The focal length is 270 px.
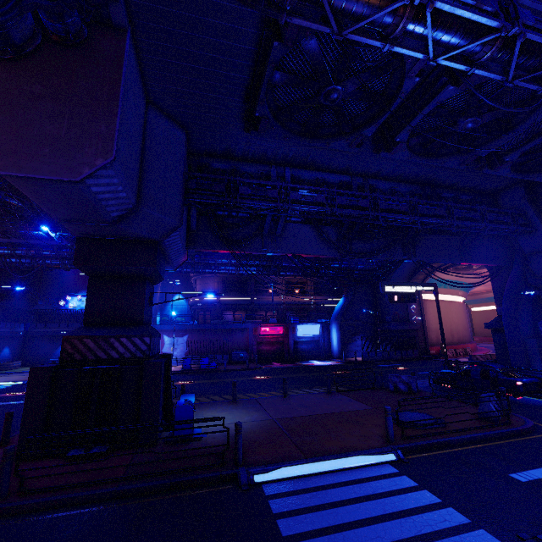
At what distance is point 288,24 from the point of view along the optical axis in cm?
711

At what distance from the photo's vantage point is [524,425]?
10156 millimetres

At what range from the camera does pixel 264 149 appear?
45.2ft

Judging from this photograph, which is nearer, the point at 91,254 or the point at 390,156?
the point at 91,254

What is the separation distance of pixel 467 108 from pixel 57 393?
1768 centimetres

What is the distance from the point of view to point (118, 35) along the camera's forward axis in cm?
779

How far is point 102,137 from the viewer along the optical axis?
7.04 meters

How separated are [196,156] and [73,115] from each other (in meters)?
7.33

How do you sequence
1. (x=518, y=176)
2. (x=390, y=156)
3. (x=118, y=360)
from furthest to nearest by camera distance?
(x=518, y=176), (x=390, y=156), (x=118, y=360)

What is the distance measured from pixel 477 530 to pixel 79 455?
10.3 m

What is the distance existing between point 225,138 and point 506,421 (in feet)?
54.5

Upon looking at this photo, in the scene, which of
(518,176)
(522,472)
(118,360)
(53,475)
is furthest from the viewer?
(518,176)

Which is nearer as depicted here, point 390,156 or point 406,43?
point 406,43

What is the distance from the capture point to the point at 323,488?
677 centimetres

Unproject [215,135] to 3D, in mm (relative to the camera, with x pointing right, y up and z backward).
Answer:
(-2600, 6371, -12703)

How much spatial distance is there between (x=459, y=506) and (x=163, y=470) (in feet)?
23.4

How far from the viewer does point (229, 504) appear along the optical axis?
622cm

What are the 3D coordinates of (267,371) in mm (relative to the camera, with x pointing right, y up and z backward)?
(-376, -9900, -26734)

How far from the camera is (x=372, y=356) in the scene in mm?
32031

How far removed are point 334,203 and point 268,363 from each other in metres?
24.4

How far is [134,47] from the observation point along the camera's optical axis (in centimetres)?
867

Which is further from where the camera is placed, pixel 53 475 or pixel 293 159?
pixel 293 159

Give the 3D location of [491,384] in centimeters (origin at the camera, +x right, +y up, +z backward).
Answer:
(1123, -580, -1379)
